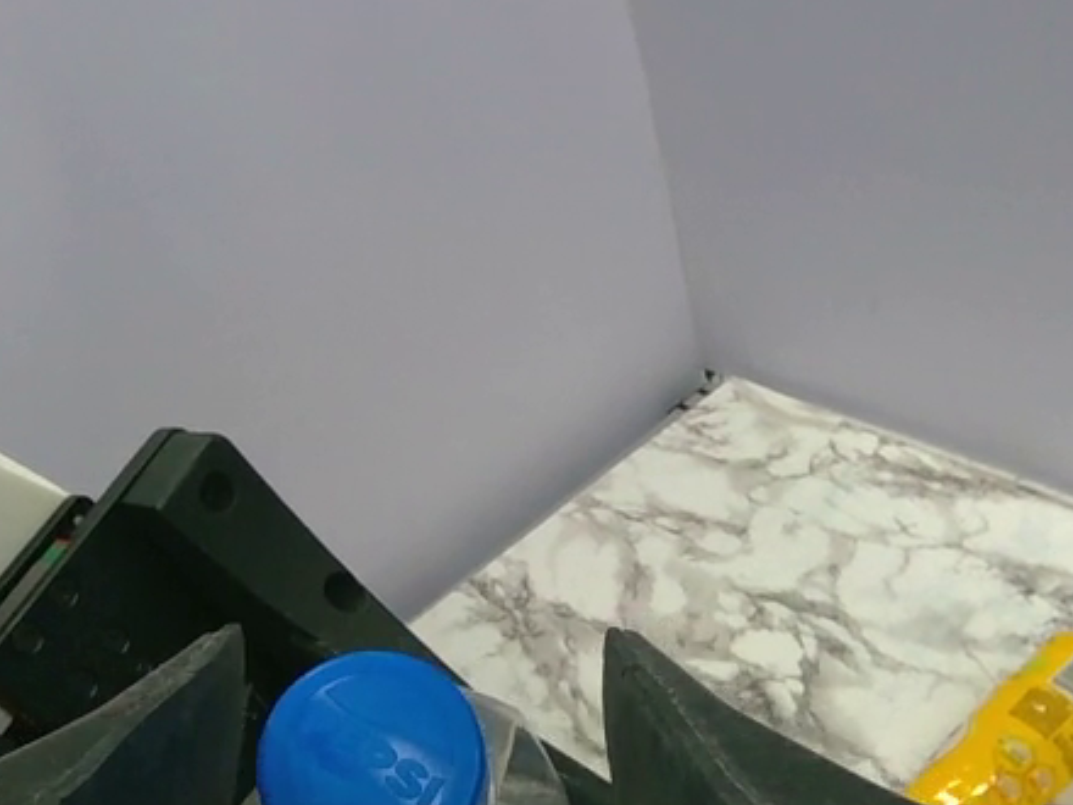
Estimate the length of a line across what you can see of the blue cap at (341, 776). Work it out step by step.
True span ≈ 2.9 cm
Opposite edges: (257, 776), (486, 776)
Span in pixels = 486 − 257 = 229 px
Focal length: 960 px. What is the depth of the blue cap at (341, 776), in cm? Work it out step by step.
Distance = focal length × true span / span in pixels = 960 × 2.9 / 229 = 12.2 cm
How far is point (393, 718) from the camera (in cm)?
12.2
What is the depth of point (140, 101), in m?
0.612
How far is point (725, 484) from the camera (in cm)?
88.5
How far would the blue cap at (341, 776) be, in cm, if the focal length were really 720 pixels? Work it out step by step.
Distance = focal length × true span / span in pixels = 720 × 2.9 / 229 = 9.1 cm
